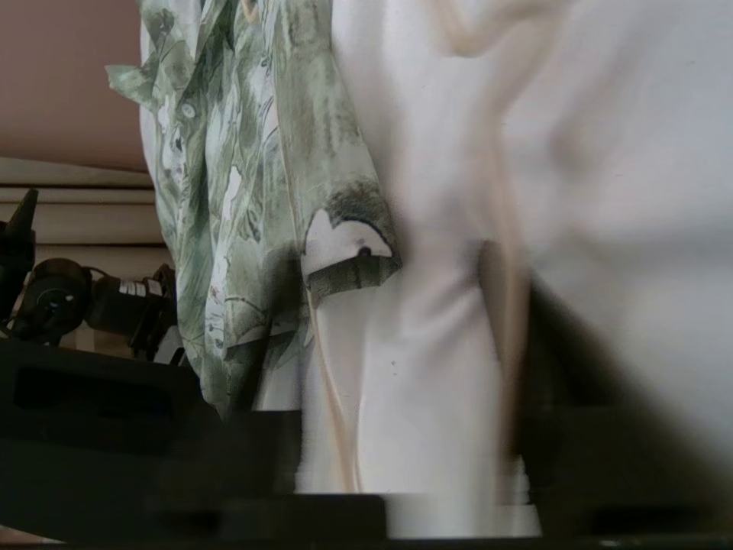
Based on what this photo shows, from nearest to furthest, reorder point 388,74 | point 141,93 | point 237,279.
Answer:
1. point 388,74
2. point 237,279
3. point 141,93

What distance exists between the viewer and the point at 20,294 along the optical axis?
64.1cm

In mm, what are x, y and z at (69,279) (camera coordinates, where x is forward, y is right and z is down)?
(698, -435, 7)

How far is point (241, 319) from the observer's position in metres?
0.224

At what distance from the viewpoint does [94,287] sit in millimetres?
730

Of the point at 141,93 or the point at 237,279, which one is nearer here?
the point at 237,279

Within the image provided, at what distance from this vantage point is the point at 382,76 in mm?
133

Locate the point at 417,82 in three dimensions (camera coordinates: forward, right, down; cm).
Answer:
(12.1, 1.2, -4.8)

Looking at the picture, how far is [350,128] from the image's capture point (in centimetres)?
14.2

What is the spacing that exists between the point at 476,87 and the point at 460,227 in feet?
0.101

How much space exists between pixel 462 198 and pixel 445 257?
0.048 ft

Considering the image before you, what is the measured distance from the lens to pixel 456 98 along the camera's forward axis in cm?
11.0

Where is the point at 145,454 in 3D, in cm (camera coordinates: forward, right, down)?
(42.6, -19.7, 15.9)

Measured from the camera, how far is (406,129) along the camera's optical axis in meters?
0.126

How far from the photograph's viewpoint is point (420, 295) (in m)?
0.127

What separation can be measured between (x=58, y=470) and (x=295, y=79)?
397mm

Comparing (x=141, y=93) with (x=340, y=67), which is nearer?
(x=340, y=67)

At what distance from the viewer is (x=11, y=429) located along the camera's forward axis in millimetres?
374

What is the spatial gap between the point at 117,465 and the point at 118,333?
0.375m

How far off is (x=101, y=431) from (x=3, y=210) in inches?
40.43

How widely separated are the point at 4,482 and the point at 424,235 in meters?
0.423

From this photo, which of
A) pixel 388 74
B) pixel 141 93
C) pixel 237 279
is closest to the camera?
pixel 388 74
